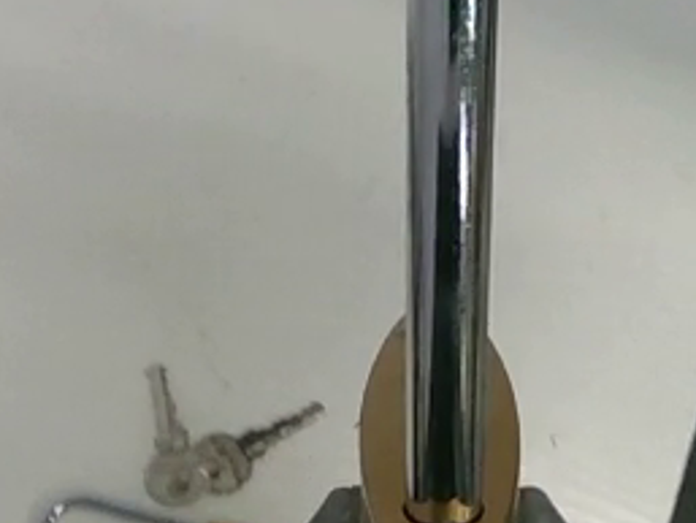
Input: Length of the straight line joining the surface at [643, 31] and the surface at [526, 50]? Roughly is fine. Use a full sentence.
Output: A string stretched from the surface at [643, 31] to the surface at [526, 50] would measure 2 inches.
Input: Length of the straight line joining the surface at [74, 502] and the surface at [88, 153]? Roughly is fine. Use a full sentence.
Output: A string stretched from the surface at [74, 502] to the surface at [88, 153] would measure 5 inches.
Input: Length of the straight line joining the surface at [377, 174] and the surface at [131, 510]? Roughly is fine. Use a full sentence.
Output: A string stretched from the surface at [377, 174] to the surface at [131, 510] would measure 5 inches.
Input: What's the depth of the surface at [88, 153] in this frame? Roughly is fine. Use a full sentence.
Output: The distance between the lens and the surface at [88, 153] is 14 inches.
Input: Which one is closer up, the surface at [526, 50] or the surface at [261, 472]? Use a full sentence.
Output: Looking at the surface at [526, 50] and the surface at [261, 472], the camera sits closer to the surface at [261, 472].
